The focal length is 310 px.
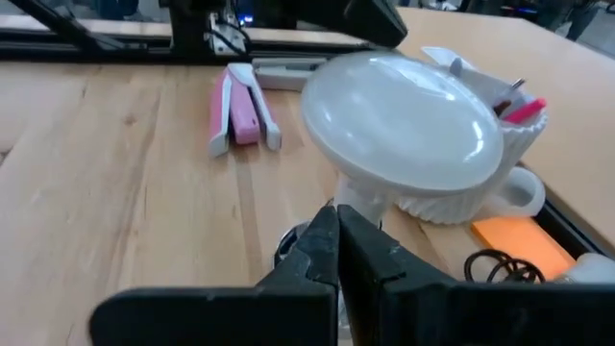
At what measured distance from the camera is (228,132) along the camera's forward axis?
35.8 cm

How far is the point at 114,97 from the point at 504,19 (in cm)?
129.0

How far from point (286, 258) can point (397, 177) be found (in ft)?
0.194

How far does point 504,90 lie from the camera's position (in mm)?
286

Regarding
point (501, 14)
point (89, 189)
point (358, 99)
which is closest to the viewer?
point (358, 99)

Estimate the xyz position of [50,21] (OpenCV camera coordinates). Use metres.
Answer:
(-0.349, -0.203, 0.420)

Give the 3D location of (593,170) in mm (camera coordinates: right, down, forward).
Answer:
(415, 0, 446)

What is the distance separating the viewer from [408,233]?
305 millimetres

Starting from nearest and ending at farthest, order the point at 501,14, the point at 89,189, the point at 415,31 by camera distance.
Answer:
the point at 89,189 → the point at 415,31 → the point at 501,14

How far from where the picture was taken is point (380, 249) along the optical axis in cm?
7.2

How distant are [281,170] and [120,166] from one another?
0.541 ft

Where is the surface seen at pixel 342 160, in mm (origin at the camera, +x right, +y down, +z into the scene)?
(13, -4, 116)

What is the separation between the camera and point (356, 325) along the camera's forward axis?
0.081 m

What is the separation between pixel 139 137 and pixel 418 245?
32.1 centimetres

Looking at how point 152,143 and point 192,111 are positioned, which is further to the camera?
point 192,111

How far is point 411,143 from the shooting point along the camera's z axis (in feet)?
0.376

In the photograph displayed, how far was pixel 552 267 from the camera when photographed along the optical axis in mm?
291

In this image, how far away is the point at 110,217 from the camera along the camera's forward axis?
0.888 feet

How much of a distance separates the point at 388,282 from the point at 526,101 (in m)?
0.293

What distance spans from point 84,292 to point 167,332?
0.246 meters

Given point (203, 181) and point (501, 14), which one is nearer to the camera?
point (203, 181)

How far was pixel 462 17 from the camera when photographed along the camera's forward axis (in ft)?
3.401

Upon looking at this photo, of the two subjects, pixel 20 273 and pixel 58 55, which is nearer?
pixel 20 273
